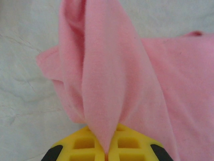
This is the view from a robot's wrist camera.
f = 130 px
Please verify whether the lens is less than 300 millimetres from the spot at (128, 48).
Answer:
Yes
Please verify whether the lens is less than 100 millimetres from the spot at (143, 35).
Answer:
No
Please verify whether the lens is less than 200 millimetres from the spot at (28, 105).
Answer:
Yes
Please verify whether the lens is less than 300 millimetres from the spot at (27, 23).
Answer:
Yes
Please verify whether the lens is less than 400 millimetres from the spot at (180, 136).
Answer:
Yes
